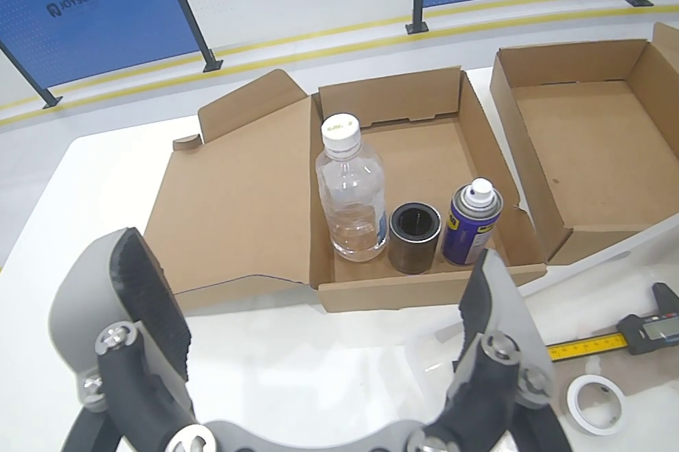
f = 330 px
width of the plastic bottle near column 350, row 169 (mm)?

61 millimetres

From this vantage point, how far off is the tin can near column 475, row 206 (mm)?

290 millimetres

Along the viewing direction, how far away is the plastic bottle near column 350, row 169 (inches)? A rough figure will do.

12 inches

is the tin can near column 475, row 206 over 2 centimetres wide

yes

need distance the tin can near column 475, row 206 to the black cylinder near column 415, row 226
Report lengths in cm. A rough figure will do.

7 centimetres

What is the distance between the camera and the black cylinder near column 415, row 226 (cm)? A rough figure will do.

34 centimetres

